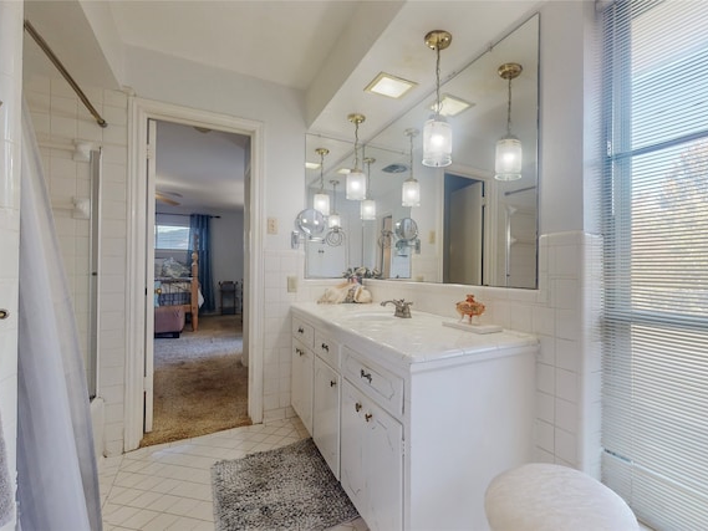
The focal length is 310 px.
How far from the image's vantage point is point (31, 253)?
86 centimetres

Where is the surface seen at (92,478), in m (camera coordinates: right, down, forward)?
(-0.88, 0.72, 1.09)

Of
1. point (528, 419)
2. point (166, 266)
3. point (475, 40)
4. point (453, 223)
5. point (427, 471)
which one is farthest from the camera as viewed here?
point (166, 266)

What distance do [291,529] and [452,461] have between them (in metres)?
0.79

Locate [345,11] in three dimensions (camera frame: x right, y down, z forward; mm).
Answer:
(-42, -1355, 1677)

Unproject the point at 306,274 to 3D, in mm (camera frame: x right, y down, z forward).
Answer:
(-370, 69, 2513)

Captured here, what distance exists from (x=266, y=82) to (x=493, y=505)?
2.70 metres

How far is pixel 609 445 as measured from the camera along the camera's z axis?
1.09 m

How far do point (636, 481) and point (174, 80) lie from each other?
10.1 ft

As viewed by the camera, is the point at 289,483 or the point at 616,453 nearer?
the point at 616,453

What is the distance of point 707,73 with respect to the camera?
905 millimetres

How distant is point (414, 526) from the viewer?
97 centimetres

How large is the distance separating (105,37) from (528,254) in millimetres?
2358

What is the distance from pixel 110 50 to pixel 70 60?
0.20 meters

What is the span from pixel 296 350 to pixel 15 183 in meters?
1.68

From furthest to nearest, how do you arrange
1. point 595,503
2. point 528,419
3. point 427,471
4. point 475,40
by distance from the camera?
point 475,40 → point 528,419 → point 427,471 → point 595,503

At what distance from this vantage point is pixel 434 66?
5.32 ft

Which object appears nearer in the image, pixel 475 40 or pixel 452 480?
pixel 452 480

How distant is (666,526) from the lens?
3.24 ft

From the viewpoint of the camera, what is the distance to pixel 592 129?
1116 millimetres

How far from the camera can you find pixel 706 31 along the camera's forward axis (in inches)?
35.7

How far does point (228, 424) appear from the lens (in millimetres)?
2261

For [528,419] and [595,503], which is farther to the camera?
[528,419]
